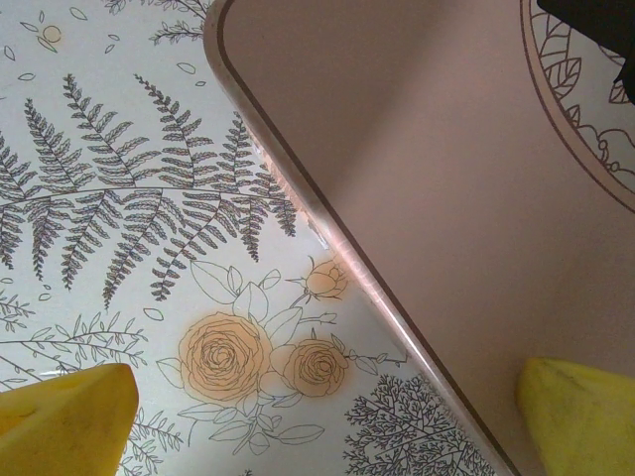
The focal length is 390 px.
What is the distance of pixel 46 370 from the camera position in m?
0.165

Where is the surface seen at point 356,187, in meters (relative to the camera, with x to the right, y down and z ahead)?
(0.009, -0.012, 0.094)

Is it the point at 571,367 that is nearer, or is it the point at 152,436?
the point at 571,367

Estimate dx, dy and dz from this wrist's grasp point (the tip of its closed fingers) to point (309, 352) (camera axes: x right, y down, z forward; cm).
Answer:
(-0.7, 1.7, 8.0)

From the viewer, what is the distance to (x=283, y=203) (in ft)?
0.570

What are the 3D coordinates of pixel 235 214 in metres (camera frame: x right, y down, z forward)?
(-0.038, -0.011, 0.172)

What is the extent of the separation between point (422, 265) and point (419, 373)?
0.101 m

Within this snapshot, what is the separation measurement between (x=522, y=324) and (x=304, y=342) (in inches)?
3.87

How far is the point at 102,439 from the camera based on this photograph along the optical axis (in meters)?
0.082

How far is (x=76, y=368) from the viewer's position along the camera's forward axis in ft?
0.543

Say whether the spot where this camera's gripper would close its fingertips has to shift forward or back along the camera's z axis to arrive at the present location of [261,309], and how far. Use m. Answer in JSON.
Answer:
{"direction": "forward", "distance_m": 0.078}

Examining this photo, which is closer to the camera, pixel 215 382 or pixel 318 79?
pixel 318 79

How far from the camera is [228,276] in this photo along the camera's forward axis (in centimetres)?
17.1

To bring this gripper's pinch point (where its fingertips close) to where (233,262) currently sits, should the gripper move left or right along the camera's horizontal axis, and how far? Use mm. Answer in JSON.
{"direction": "left", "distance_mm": 41}

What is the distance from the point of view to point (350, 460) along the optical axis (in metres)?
0.174

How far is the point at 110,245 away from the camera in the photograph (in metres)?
0.168

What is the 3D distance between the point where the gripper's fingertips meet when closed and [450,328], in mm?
33

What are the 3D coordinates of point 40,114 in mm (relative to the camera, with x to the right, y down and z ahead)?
(-122, -54, 166)

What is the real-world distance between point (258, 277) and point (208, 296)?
0.076 feet

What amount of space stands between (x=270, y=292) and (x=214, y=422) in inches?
2.47

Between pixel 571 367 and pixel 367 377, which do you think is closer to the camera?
pixel 571 367

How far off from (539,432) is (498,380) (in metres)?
0.014

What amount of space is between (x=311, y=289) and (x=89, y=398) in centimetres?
10.5

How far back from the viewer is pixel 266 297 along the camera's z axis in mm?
172

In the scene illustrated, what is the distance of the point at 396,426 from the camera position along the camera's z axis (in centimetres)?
17.6
